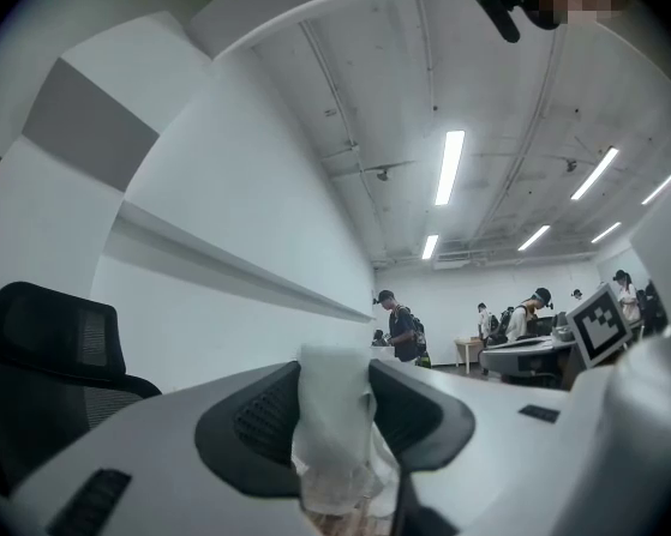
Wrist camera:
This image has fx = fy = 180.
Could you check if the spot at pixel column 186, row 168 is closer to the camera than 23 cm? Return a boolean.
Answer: False
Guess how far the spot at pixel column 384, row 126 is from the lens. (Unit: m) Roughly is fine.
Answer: Approximately 1.71 m.
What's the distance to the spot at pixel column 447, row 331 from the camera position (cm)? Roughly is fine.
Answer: Approximately 414 cm.
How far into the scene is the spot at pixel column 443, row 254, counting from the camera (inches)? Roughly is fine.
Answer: Approximately 169 in.
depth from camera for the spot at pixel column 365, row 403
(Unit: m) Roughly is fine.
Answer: Approximately 0.09 m.
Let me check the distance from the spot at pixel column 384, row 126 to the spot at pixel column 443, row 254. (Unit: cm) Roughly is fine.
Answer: Approximately 362 cm.
